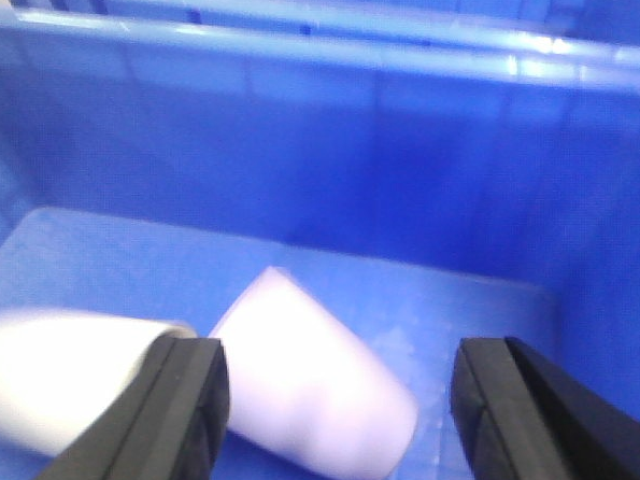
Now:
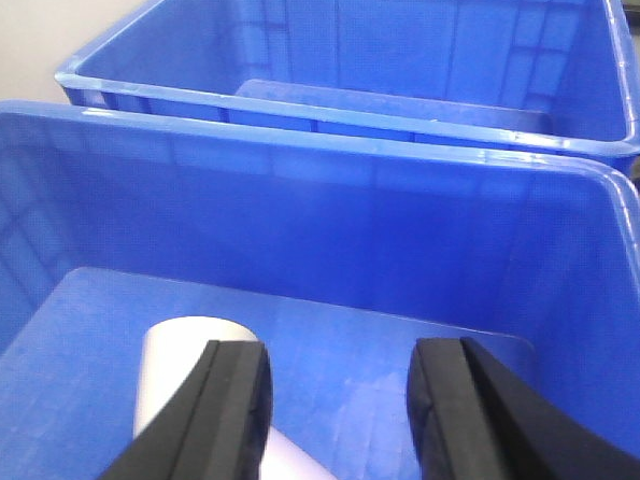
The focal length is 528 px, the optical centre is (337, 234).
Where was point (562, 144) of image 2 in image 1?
[612, 54]
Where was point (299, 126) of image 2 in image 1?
[286, 30]
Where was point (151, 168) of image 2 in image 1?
[106, 88]
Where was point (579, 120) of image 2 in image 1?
[618, 33]
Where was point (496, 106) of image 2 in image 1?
[516, 18]
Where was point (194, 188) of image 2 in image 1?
[160, 113]
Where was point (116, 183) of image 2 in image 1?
[68, 107]
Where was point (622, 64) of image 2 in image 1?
out of view
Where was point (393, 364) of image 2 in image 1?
[396, 318]
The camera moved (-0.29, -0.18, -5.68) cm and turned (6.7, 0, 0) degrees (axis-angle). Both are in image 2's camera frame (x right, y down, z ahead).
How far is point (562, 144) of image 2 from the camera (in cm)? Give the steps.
Same point in image 1: (612, 54)
Lens distortion: small
With the camera's turn undone = (612, 54) rotated by (-6.7, 0, 0) degrees = (603, 121)
Shift in x = 603 - 562 = 41 px
Pixels from centre = 603 - 337 = 266 px
Depth = (focal length * move right - pixels from centre * move ahead) / shift = (528 * (-0.29) - 266 * (-5.68)) / 41 = (-153.12 - (-1510.88)) / 41 = 1357.76 / 41 = 33.1 cm
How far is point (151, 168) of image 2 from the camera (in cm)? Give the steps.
Same point in image 1: (106, 88)
Lens distortion: small
With the camera's turn undone = (106, 88) rotated by (-6.7, 0, 0) degrees = (112, 153)
Shift in x = 112 - 151 = -39 px
Pixels from centre = 112 - 337 = -225 px
Depth = (focal length * move right - pixels from centre * move ahead) / shift = (528 * (-0.29) - (-225) * (-5.68)) / (-39) = (-153.12 - 1278) / (-39) = -1431.12 / (-39) = 36.7 cm
